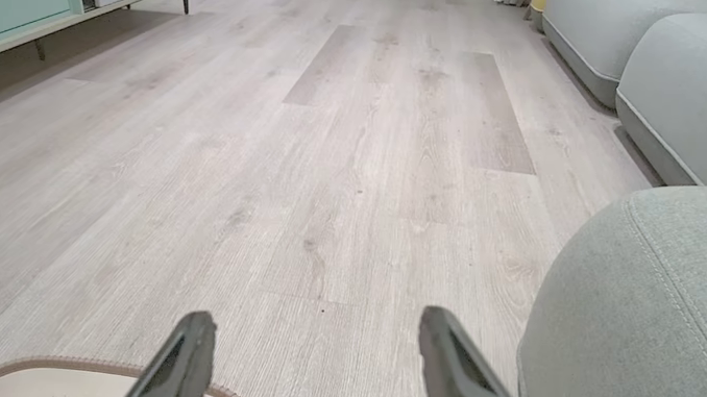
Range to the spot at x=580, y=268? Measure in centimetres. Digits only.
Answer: 51
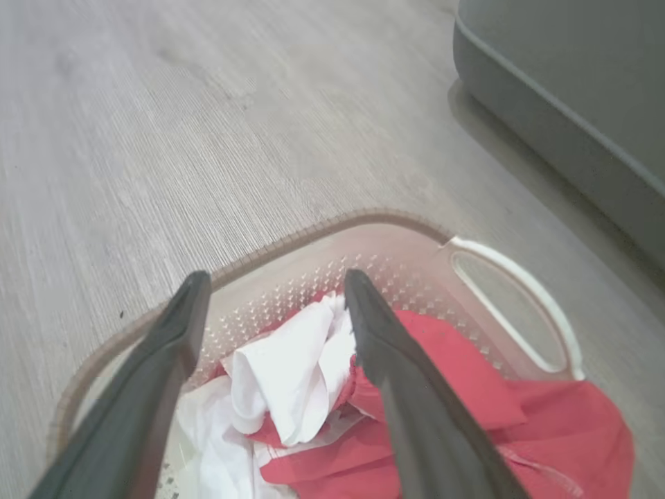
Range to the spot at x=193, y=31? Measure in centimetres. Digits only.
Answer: 59
